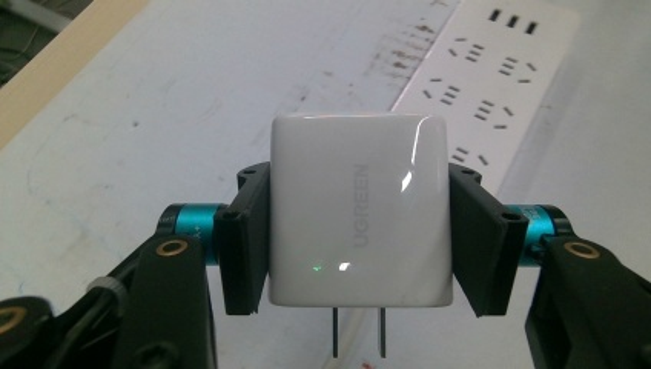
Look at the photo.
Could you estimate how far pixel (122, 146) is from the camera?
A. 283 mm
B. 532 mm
A
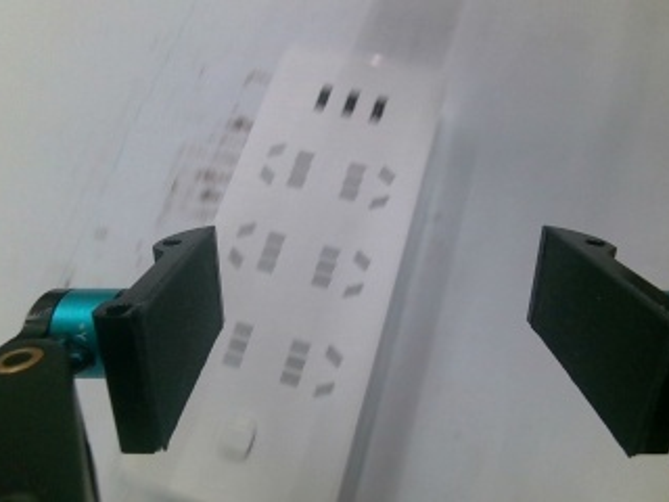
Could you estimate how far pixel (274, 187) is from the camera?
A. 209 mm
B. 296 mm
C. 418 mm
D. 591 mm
A
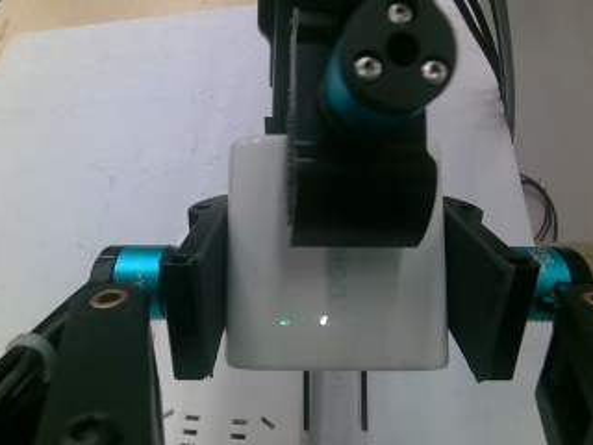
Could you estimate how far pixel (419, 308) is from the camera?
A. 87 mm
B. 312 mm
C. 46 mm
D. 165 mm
A
